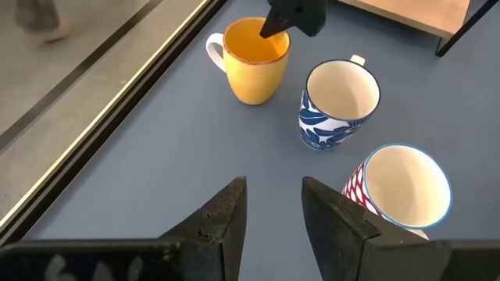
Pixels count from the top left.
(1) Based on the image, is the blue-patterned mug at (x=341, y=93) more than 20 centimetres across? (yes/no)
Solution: no
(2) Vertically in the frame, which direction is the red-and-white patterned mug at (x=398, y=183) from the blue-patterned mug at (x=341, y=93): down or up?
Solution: down
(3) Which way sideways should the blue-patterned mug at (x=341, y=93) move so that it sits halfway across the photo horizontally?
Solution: left
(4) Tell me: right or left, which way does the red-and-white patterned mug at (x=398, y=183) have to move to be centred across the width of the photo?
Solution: left
